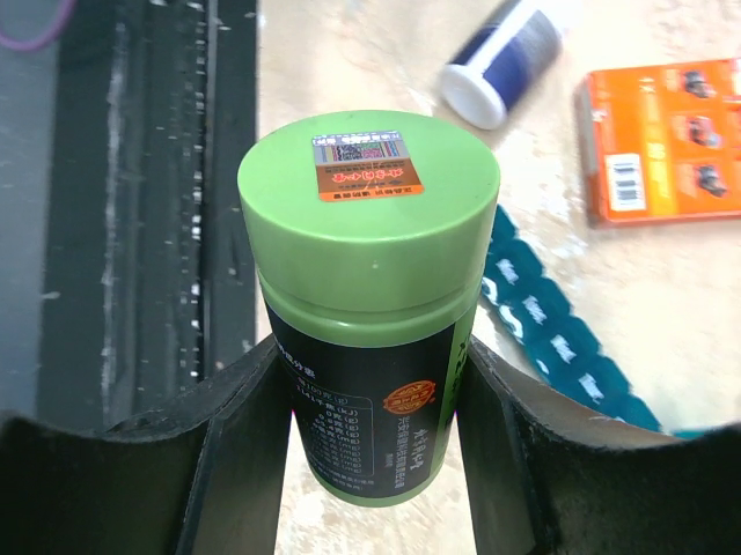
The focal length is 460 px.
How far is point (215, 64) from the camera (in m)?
0.34
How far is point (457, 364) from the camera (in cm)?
10.7
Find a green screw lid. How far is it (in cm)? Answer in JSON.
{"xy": [391, 237], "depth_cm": 7.0}
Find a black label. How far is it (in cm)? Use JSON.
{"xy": [366, 404], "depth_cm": 10.0}
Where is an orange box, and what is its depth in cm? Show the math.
Location: (660, 126)
Endpoints: (657, 66), (668, 221)
Span in pixels = √((668 - 657)² + (221 - 66)²) = 155 px
True span ≈ 10.0 cm
Distance = focal length × true span / span in pixels = 460 × 10.0 / 155 = 29.7 cm
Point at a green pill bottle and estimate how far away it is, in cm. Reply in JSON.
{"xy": [368, 205], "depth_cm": 7.5}
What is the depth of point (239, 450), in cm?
8.5
